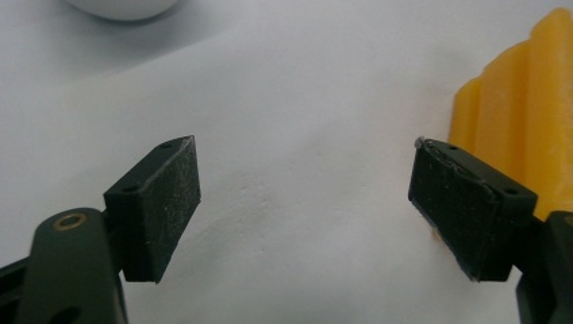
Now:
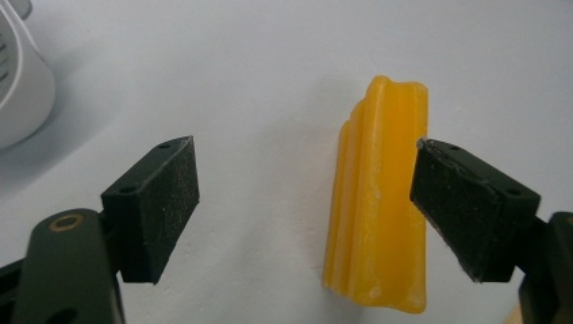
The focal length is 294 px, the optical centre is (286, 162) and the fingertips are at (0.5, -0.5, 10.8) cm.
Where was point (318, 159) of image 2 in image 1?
[431, 115]
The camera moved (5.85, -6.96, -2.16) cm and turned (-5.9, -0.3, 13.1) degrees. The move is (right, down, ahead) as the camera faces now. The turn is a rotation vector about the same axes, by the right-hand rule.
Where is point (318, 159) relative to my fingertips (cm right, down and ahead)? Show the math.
Match in image 1: (431, 115)
Lens distortion: small
Without the rotation = (431, 115) rotated by (5.9, 0.3, -13.1) degrees = (419, 50)
Shift in y = 50 − 159 = -109 px
Pixels from centre = 50 − 162 = -112 px
Depth = (focal length × move down − pixels from centre × move ahead) ÷ shift = (294 × (-6.96) − (-112) × (-2.16)) ÷ (-109) = (-2046.24 − 241.92) ÷ (-109) = -2288.16 ÷ (-109) = 21.0 cm
Right of the camera = (x − centre x) × depth ÷ focal length = (318 − 286) × 21.0 ÷ 294 = 2.3 cm
Down from the camera = (y − centre y) × depth ÷ focal length = (159 − 162) × 21.0 ÷ 294 = -0.2 cm
Offset = (right, down, depth) − fingertips = (2.3, -0.2, 21.0) − (0.5, -0.5, 10.8) = (1.8, 0.3, 10.2) cm
Between the fingers? no
